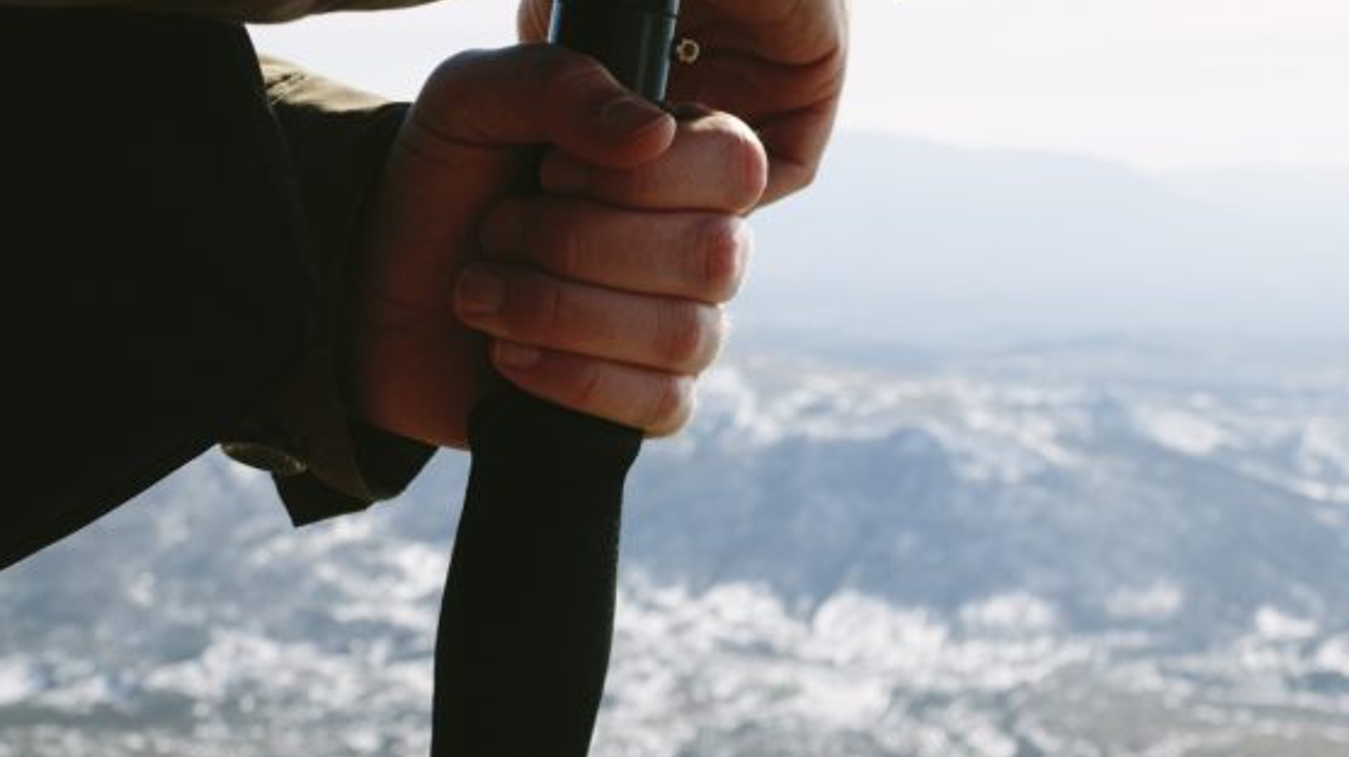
[request] Along the viewing direction, how far away is the black foam grip located at (x=522, y=639), in millimetres? Digits only.
[reply] 591
[request] Along the viewing direction, how far away is the jacket cuff located at (x=319, y=382), in millimetres? Digits only.
[reply] 701
